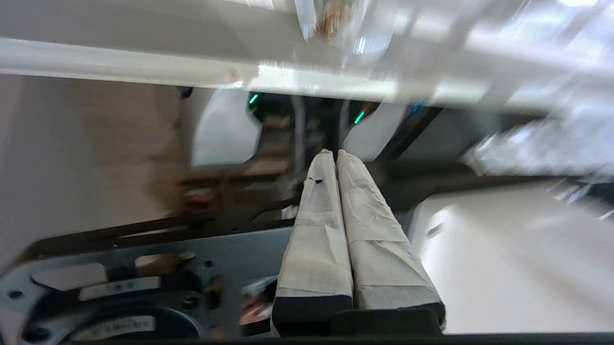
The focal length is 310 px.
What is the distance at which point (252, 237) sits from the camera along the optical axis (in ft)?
0.672

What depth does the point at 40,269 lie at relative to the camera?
0.170 metres

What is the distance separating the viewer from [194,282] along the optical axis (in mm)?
198

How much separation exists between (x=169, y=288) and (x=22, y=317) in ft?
0.250

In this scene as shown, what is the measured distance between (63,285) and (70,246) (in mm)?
22

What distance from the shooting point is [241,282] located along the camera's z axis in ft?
0.712

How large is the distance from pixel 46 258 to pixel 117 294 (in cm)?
4.2

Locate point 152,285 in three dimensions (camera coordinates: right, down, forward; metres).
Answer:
(-0.096, 0.066, 0.188)

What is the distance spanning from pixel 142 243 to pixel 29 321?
0.068 m

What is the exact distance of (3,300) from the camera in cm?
16.8

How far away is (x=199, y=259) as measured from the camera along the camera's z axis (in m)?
0.199

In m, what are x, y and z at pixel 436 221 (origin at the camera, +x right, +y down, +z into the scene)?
(0.115, 0.040, 0.281)

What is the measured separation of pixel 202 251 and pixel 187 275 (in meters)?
0.018

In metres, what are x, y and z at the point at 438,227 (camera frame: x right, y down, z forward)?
(0.117, 0.046, 0.283)

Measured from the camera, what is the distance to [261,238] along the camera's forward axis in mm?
207

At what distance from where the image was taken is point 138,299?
0.183m

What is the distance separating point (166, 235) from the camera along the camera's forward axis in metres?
0.192
